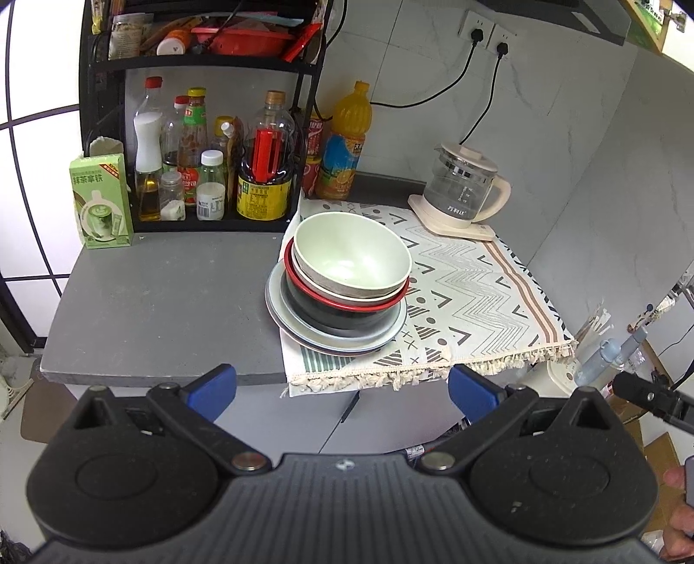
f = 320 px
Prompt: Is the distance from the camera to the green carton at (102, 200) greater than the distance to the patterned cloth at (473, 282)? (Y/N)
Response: N.

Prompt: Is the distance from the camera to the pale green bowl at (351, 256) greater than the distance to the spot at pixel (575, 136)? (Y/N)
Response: N.

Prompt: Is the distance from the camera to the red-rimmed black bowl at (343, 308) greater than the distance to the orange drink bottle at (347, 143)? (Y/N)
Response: N.

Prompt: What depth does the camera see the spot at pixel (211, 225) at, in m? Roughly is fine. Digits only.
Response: 0.55

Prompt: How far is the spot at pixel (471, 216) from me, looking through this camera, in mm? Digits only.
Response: 732

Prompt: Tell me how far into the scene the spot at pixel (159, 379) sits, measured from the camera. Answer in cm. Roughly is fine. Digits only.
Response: 35

